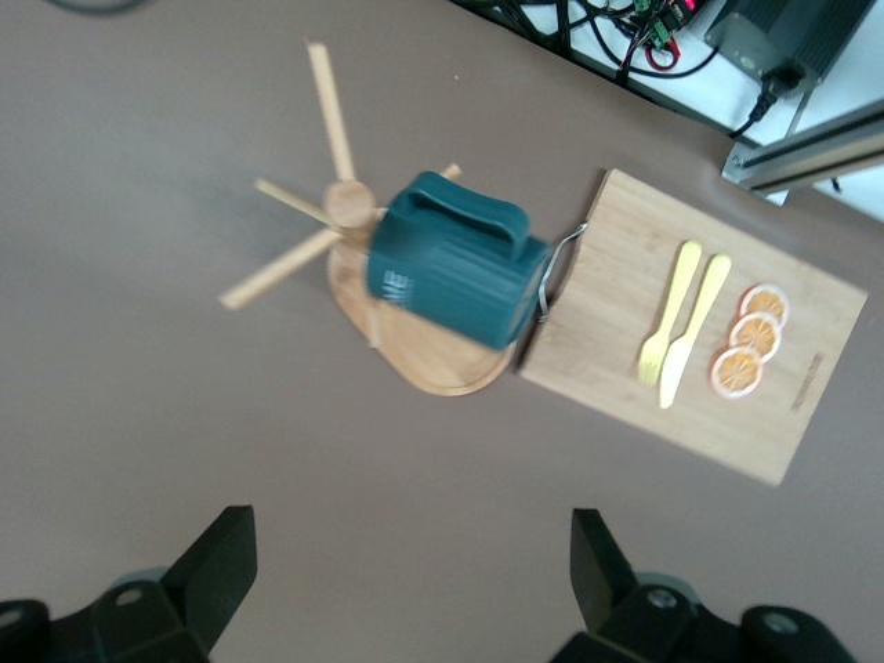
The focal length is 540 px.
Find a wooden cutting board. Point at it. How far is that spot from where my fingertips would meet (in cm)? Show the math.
Where the fingertips would meet: at (412, 539), depth ~ 16.4 cm
Wooden cutting board: at (584, 351), depth ~ 56.7 cm
Ahead = object depth - fingertip depth = 56.7 - 16.4 = 40.3 cm
Right of the fingertips ~ 15.7 cm
Down from the fingertips ~ -4.7 cm
Straight-line distance = sqrt(ahead**2 + right**2 + down**2) = sqrt(40.3**2 + 15.7**2 + (-4.7)**2) = 43.5 cm
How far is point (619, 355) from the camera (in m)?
0.57
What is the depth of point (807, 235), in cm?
59.2
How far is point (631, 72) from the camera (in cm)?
56.9
